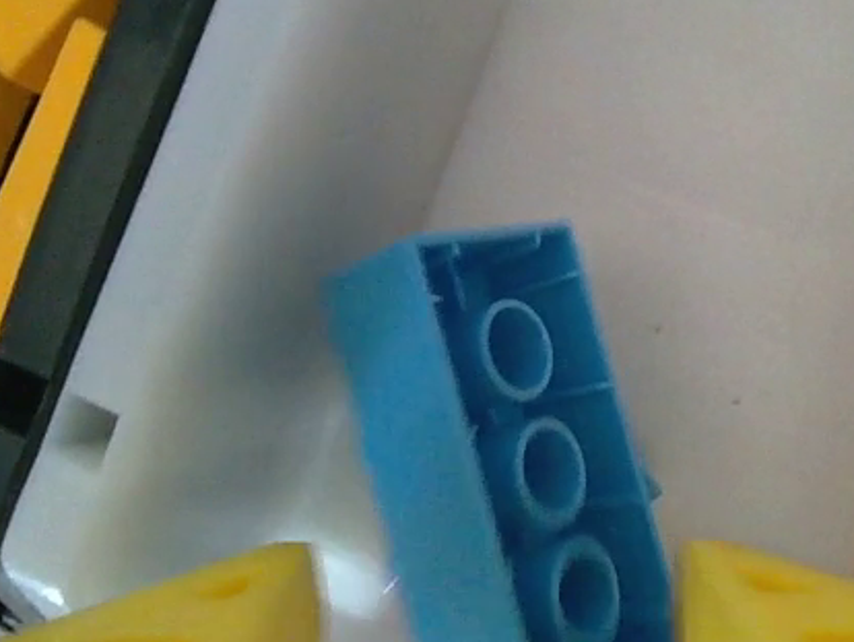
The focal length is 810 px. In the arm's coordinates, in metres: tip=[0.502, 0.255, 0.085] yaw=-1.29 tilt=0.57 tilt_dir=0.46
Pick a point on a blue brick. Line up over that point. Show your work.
Blue brick: at (502, 482)
Going straight down, the gripper lands at: (498, 579)
Error right in the picture: about 0.000 m
Error up in the picture: about 0.010 m
Picture right, in the arm's axes = (cos(yaw), sin(yaw)) = (cos(-1.29), sin(-1.29)) = (0.277, -0.961)
Picture up, in the arm's axes = (-sin(yaw), cos(yaw)) = (0.961, 0.277)
Move = error right * picture right + error up * picture up = 0.000 * (0.277, -0.961) + 0.010 * (0.961, 0.277) = (0.010, 0.003) m
Target = tip + move = (0.502, 0.255) + (0.010, 0.003) = (0.512, 0.258) m
Length of the move = sqrt(0.010^2 + 0.003^2) = 0.010 m
Lined up before moving (within 0.02 m)? 0.010 < 0.02, so yes
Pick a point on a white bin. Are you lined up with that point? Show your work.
White bin: at (739, 50)
Going straight down, the gripper lands at: (498, 579)
Error right in the picture: about 0.041 m
Error up in the picture: about 0.083 m
Picture right, in the arm's axes = (cos(yaw), sin(yaw)) = (cos(-1.29), sin(-1.29)) = (0.277, -0.961)
Picture up, in the arm's axes = (-sin(yaw), cos(yaw)) = (0.961, 0.277)
Move = error right * picture right + error up * picture up = 0.041 * (0.277, -0.961) + 0.083 * (0.961, 0.277) = (0.091, -0.016) m
Target = tip + move = (0.502, 0.255) + (0.091, -0.016) = (0.593, 0.239) m
Length of the move = sqrt(0.091^2 + (-0.016)^2) = 0.092 m
Lined up (within 0.02 m)? 0.092 >= 0.02, so no
